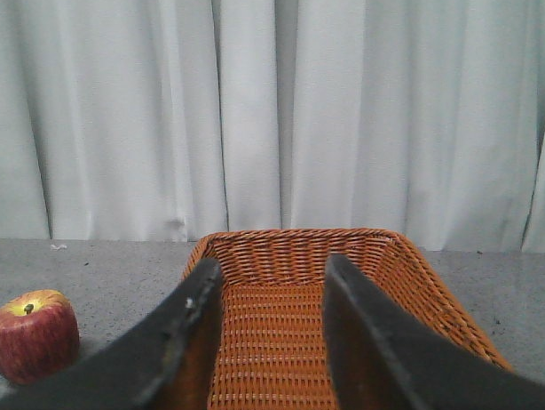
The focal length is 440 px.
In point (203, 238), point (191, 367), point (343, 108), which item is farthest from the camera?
point (343, 108)

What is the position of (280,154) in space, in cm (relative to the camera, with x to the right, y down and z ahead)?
(1.2, -7.2, 62.0)

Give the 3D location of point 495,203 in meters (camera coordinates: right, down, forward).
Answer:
(0.303, -0.003, 0.601)

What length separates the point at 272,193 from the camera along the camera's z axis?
24.55 inches

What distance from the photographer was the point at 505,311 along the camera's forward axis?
0.490 m

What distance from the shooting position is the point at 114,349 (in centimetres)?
7.0

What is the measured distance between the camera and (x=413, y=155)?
0.625 metres

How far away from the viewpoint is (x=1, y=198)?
669 millimetres

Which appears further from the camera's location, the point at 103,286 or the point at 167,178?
the point at 167,178

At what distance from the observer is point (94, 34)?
578 millimetres

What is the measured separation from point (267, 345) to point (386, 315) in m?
0.346

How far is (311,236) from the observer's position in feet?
1.701

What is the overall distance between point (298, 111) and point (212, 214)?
0.194 metres

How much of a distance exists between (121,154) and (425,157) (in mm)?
438

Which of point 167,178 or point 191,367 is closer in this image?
point 191,367

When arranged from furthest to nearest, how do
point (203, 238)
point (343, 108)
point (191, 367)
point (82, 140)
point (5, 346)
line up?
point (82, 140) > point (343, 108) > point (203, 238) > point (5, 346) > point (191, 367)

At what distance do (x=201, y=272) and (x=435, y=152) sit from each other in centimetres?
57.7

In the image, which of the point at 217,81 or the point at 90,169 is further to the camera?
the point at 90,169

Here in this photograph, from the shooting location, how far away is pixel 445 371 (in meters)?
0.063

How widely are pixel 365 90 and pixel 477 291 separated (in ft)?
0.933

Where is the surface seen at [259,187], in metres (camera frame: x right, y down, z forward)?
(-0.018, -0.025, 0.621)

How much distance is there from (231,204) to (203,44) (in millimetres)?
222

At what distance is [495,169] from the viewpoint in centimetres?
58.3
